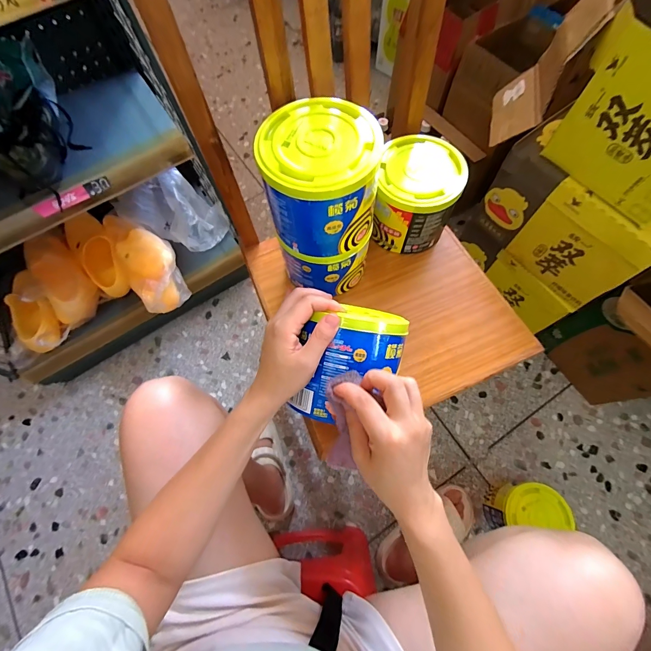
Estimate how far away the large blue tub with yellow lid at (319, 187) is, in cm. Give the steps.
Edges: (319, 97), (319, 257)
Actual size ≈ 19.2 cm
Size in pixels = 257 - 97 = 160 px
Focal length ≈ 330 px
Distance = focal length * actual size / size in pixels = 330 * 19.2 / 160 = 39.6 cm
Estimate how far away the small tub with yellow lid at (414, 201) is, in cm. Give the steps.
Edges: (418, 134), (418, 253)
Actual size ≈ 18.9 cm
Size in pixels = 253 - 134 = 119 px
Distance = focal length * actual size / size in pixels = 330 * 18.9 / 119 = 52.4 cm
